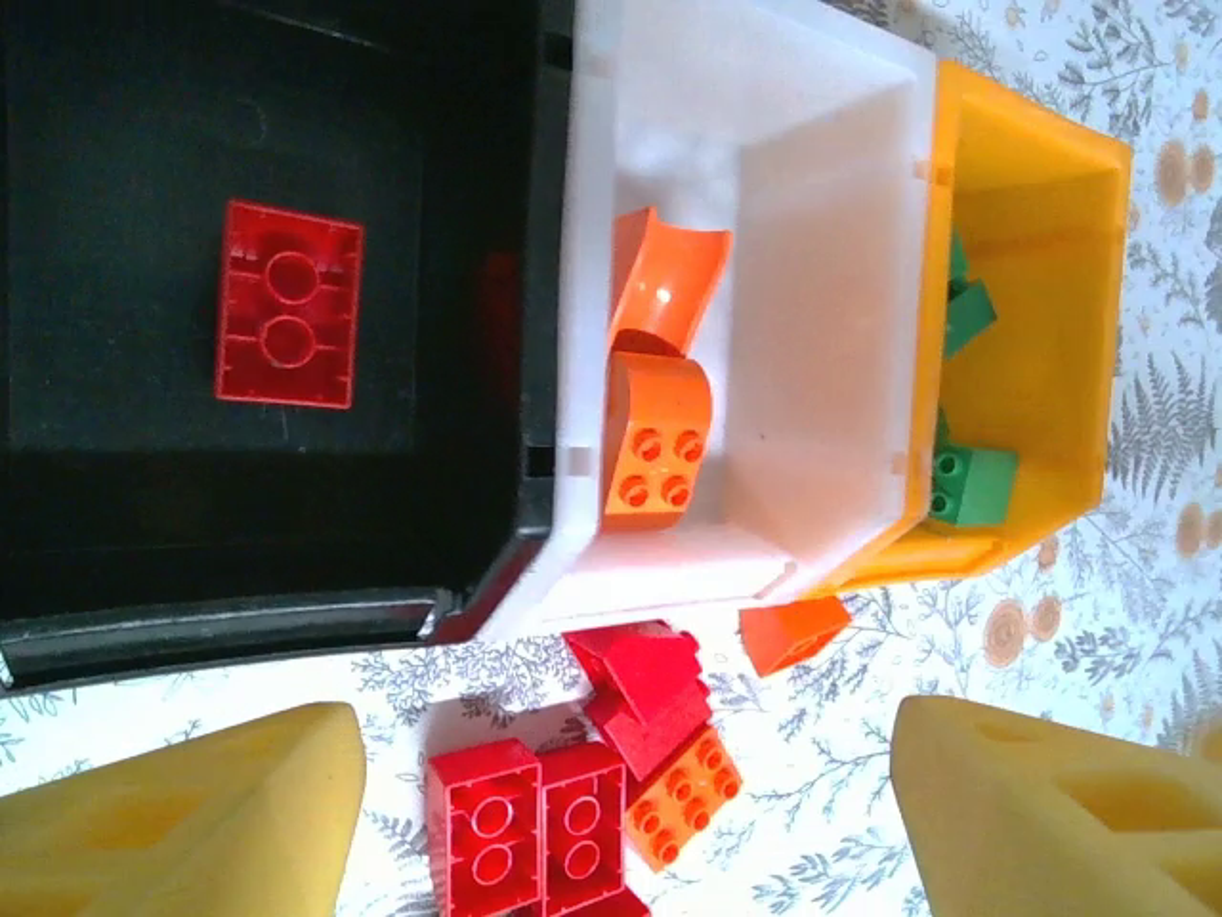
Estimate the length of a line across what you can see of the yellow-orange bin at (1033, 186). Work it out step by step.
Actual size ≈ 18.2 cm
Edge pixels: (951, 578), (1058, 114)
Size in pixels = √((1058 - 951)² + (578 - 114)²) = 476 px
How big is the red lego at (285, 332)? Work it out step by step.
Actual size ≈ 4.7 cm
Edge pixels: (281, 402), (294, 213)
Size in pixels = √((294 - 281)² + (402 - 213)²) = 189 px
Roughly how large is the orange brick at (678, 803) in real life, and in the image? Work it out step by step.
Actual size ≈ 4.7 cm
Edge pixels: (636, 848), (727, 752)
Size in pixels = √((727 - 636)² + (848 - 752)²) = 132 px
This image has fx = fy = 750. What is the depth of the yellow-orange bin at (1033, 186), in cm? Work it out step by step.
Distance = focal length × actual size / size in pixels = 750 × 18.2 / 476 = 28.7 cm
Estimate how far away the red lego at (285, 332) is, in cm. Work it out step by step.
Distance = focal length × actual size / size in pixels = 750 × 4.7 / 189 = 18.7 cm
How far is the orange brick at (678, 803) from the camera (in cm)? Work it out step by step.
Distance = focal length × actual size / size in pixels = 750 × 4.7 / 132 = 26.7 cm
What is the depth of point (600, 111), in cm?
16.5
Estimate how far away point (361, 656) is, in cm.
22.7
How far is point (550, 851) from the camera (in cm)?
24.7
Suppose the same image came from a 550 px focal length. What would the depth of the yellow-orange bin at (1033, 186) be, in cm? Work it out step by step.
Distance = focal length × actual size / size in pixels = 550 × 18.2 / 476 = 21.0 cm
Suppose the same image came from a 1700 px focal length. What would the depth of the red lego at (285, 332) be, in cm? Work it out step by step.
Distance = focal length × actual size / size in pixels = 1700 × 4.7 / 189 = 42.3 cm
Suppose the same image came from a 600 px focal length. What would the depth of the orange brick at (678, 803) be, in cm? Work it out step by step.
Distance = focal length × actual size / size in pixels = 600 × 4.7 / 132 = 21.4 cm
